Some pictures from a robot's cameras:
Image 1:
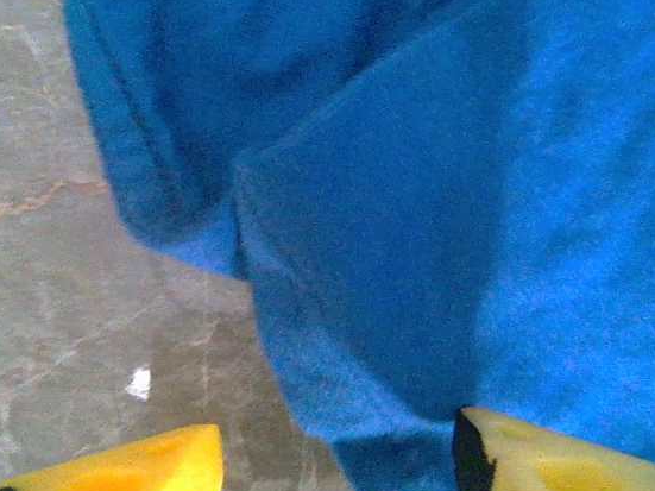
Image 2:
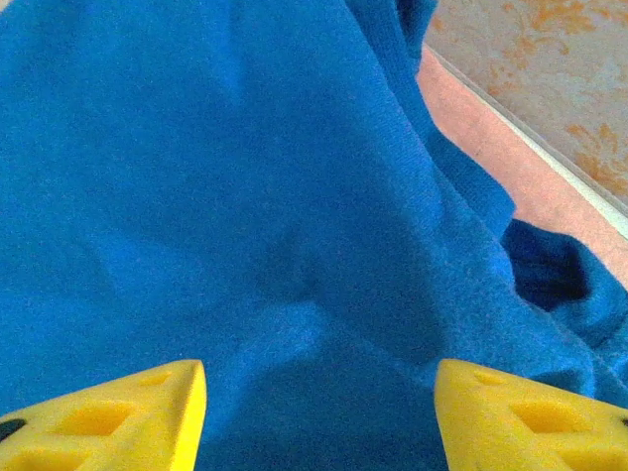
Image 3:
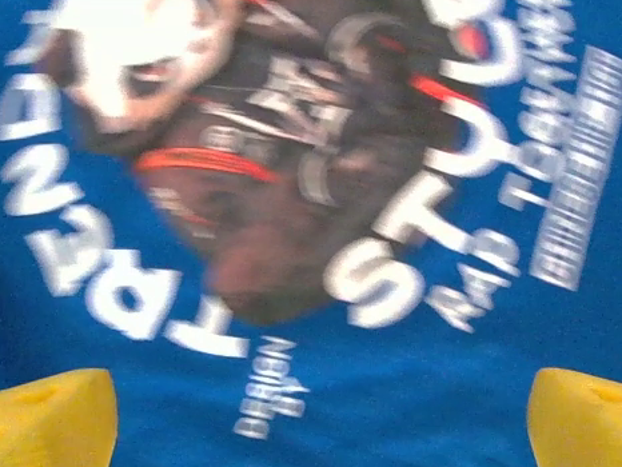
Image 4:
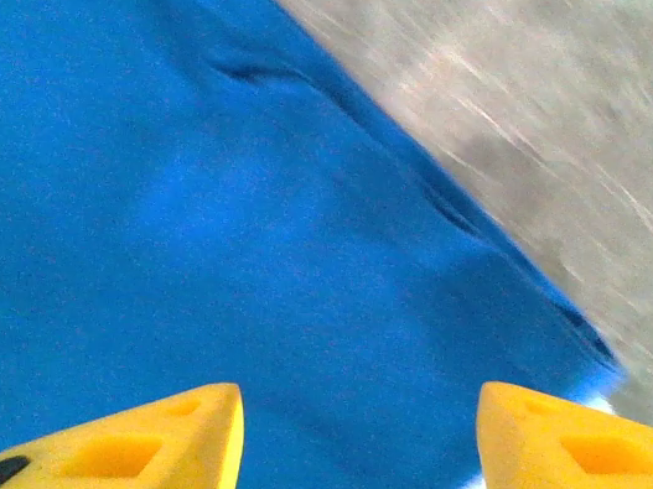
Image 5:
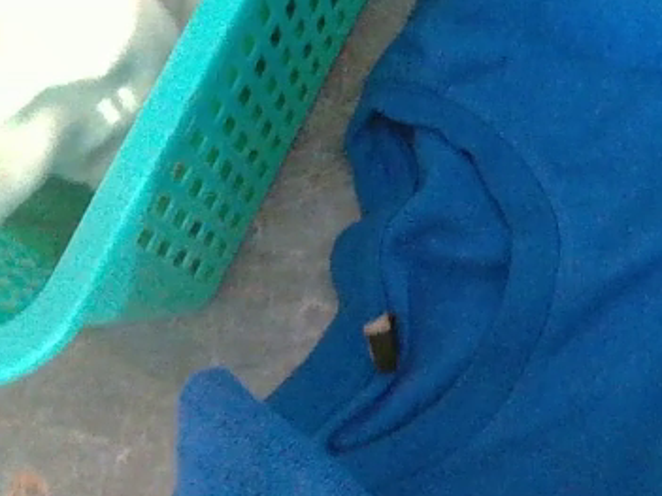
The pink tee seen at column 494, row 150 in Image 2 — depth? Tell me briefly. Roughly 0.14 m from the viewpoint.
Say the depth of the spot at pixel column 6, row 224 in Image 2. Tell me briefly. Approximately 0.14 m.
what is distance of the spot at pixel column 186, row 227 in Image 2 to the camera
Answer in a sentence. The camera is 0.14 m from the spot at pixel column 186, row 227 in Image 2.
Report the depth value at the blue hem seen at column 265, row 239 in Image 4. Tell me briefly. About 0.16 m.
